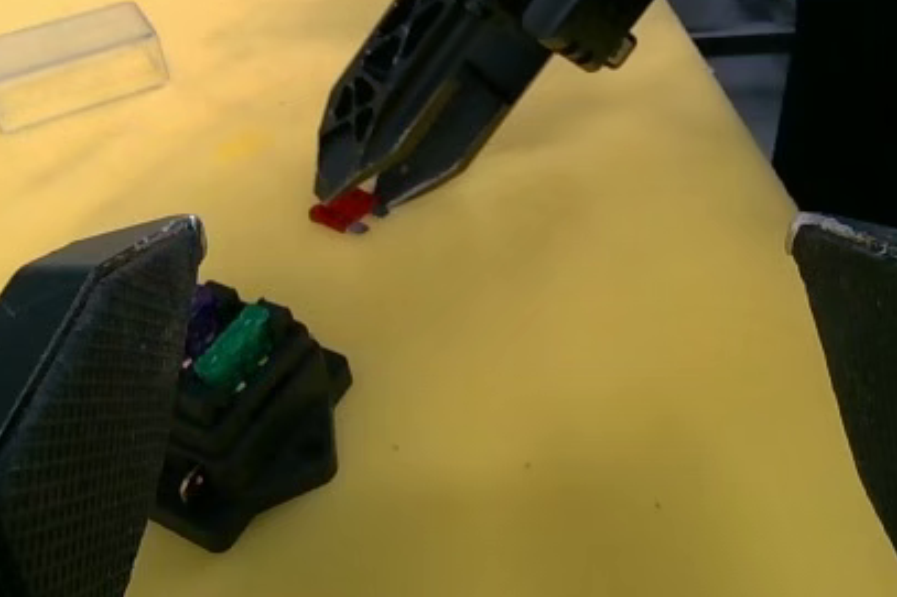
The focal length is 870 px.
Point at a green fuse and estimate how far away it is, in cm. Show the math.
Pixel: (236, 353)
Endpoints: (207, 382), (268, 322)
Span in the image = sqrt((268 - 207)**2 + (382 - 322)**2) = 86 px
Physical span ~ 1.5 cm
Distance from the camera = focal length * physical span / span in the image = 870 * 1.5 / 86 = 15.2 cm
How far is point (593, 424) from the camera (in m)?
0.18
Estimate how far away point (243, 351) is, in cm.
15.3
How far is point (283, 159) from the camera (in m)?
0.26
